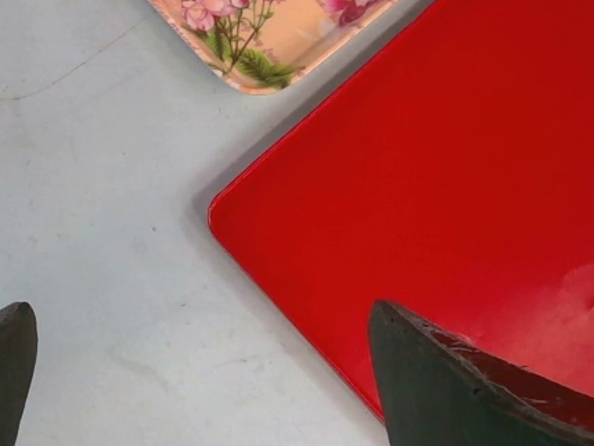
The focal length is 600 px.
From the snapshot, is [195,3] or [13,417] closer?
[13,417]

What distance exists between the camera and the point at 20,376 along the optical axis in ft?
0.41

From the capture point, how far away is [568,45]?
0.988 ft

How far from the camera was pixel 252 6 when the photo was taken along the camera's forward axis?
285mm

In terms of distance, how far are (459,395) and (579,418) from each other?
2.2 centimetres

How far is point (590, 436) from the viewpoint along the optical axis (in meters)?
0.07

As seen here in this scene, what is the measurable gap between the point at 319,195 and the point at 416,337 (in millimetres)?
160

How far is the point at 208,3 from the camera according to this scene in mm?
283

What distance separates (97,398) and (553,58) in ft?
0.86

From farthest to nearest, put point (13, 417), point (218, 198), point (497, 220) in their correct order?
point (497, 220) → point (218, 198) → point (13, 417)

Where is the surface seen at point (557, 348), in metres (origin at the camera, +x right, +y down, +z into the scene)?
(0.114, 0.056, 0.281)

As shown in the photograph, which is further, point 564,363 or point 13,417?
point 564,363

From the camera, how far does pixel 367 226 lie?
277 millimetres

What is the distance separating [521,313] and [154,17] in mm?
218

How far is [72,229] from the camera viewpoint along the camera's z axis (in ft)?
0.87

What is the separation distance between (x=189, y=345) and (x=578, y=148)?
200mm

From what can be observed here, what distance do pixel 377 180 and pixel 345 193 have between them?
0.052 feet

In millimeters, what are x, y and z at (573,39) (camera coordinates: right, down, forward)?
(128, -86, 302)

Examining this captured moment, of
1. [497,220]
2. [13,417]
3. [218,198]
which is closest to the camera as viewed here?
[13,417]

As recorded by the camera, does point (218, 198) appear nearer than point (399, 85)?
Yes

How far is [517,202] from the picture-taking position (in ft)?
0.94

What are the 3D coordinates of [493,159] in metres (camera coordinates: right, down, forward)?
(0.088, -0.029, 0.289)

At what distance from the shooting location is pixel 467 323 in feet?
0.91
